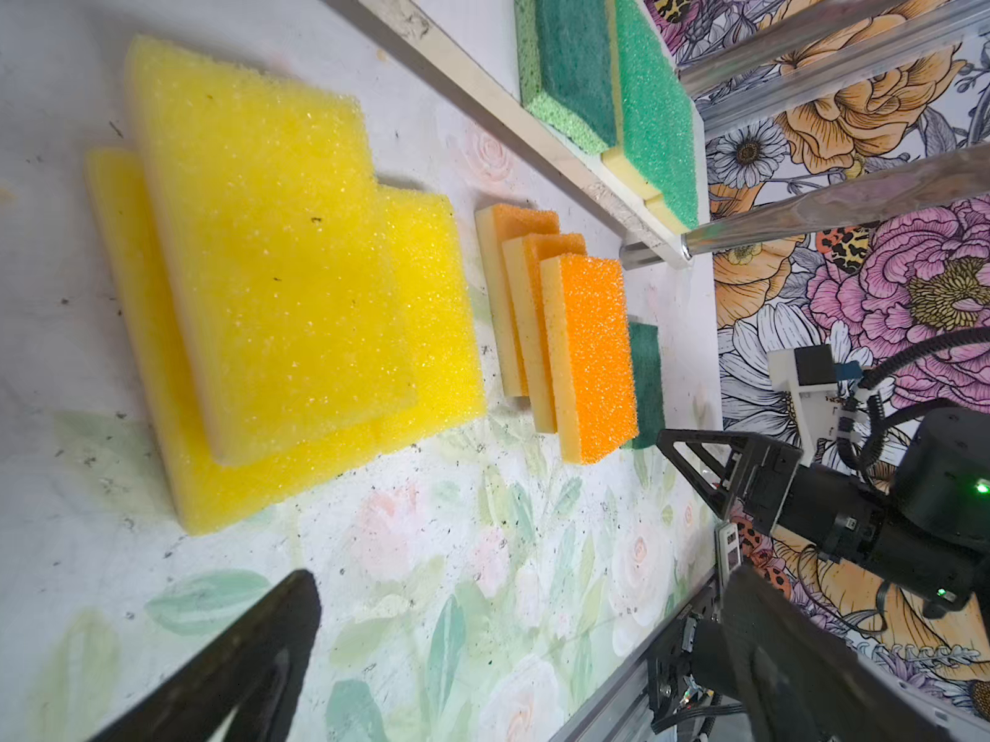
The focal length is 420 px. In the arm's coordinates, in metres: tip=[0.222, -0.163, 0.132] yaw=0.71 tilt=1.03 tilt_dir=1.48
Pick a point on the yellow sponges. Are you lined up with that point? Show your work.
Yellow sponges: at (279, 269)
Where the gripper would land, going straight down: (288, 526)
Offset right in the picture: about -0.028 m
Offset up in the picture: about 0.084 m
Picture right, in the arm's axes = (cos(yaw), sin(yaw)) = (cos(0.71), sin(0.71)) = (0.758, 0.652)
Picture up, in the arm's axes = (-sin(yaw), cos(yaw)) = (-0.652, 0.758)
Move = offset right * picture right + offset up * picture up = -0.028 * (0.758, 0.652) + 0.084 * (-0.652, 0.758) = (-0.076, 0.045) m
Goal = tip + move = (0.222, -0.163) + (-0.076, 0.045) = (0.146, -0.118) m
Length of the move = sqrt((-0.076)^2 + 0.045^2) = 0.088 m
Lined up (within 0.02 m)? 0.088 >= 0.02, so no
